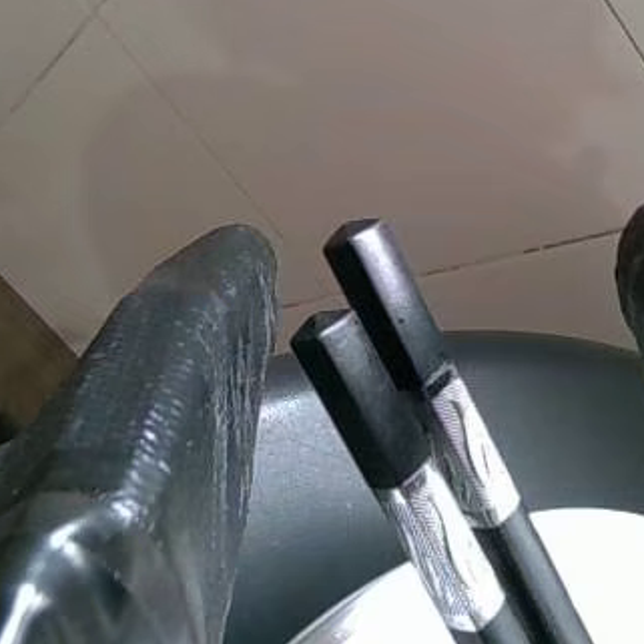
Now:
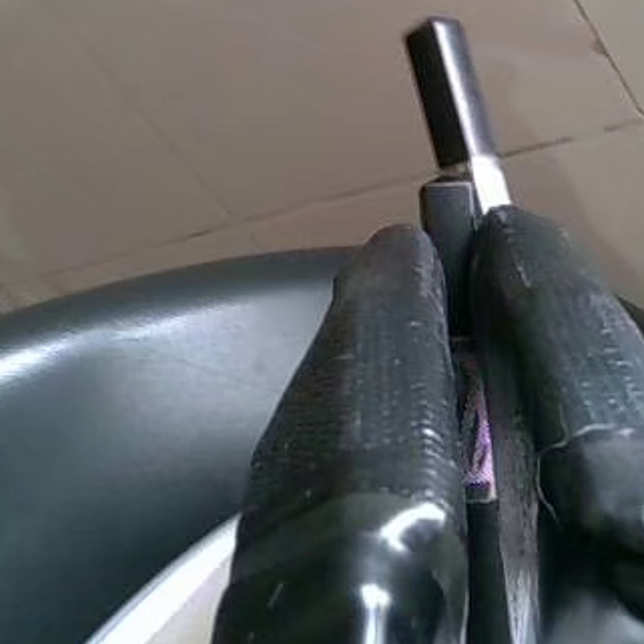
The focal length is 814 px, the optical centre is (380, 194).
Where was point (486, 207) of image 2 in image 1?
moved
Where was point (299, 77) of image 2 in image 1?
[393, 158]
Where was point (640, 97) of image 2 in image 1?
out of view
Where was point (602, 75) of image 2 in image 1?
out of view
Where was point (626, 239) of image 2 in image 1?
out of view
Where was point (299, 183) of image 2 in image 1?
hidden
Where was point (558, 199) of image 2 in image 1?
out of view
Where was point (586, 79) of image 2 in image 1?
out of view
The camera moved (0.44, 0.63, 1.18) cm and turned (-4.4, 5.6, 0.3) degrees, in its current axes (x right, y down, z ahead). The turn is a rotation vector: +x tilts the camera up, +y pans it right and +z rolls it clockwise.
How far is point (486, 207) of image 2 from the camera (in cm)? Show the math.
Same point in image 1: it moved, so can't triangulate
Estimated depth ≈ 9.9 cm
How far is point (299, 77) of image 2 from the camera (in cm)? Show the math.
Same point in image 1: (393, 158)
Lens distortion: small
With the camera's turn undone = (393, 158) rotated by (4.4, -5.6, -0.3) degrees = (313, 95)
Disparity in y = 95 - 77 = 18 px
Pixels from centre = 95 - 194 = -99 px
Depth = (focal length × move down - pixels from centre × move ahead) / disparity = (814 × 0.63 - (-99) × 1.18) / 18 = (512.82 - (-116.82)) / 18 = 629.64 / 18 = 35.0 cm
